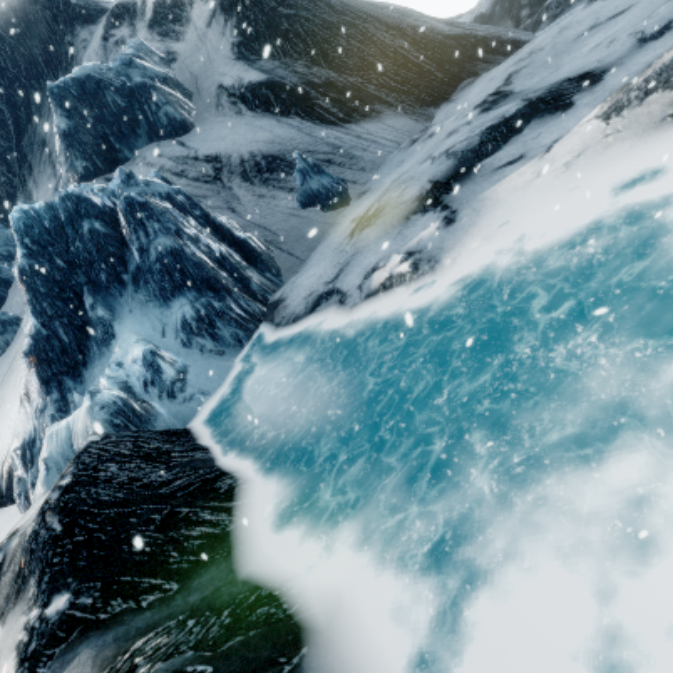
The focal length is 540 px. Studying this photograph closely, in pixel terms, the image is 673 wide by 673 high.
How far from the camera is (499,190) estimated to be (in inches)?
353

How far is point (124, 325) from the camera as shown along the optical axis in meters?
13.2

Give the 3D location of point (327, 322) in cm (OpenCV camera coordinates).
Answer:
(-17, -30, 986)

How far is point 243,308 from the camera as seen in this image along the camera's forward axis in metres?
13.0

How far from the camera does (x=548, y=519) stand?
12.6 feet

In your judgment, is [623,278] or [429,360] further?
[429,360]

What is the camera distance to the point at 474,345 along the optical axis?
6.29 m

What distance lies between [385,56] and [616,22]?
990 cm

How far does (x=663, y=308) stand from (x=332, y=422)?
13.3 feet

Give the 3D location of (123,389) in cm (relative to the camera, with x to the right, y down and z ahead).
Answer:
(-441, 105, 1121)

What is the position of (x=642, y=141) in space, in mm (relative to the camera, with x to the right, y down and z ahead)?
(4081, -2622, 6955)

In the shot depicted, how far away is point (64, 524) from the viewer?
6468 mm

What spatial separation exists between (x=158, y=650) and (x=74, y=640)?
3.61 feet

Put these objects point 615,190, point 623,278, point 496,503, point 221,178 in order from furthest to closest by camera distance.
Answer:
point 221,178
point 615,190
point 623,278
point 496,503

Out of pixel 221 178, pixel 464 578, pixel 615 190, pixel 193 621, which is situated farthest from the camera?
pixel 221 178

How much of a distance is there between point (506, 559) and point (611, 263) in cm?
348

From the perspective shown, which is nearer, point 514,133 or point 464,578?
point 464,578

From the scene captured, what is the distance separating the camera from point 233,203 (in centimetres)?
1722

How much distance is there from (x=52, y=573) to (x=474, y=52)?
22.8 m

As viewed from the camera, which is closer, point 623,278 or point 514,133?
point 623,278

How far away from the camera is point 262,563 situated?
5262 mm

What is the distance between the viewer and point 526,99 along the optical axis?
429 inches

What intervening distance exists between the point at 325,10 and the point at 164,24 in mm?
9719
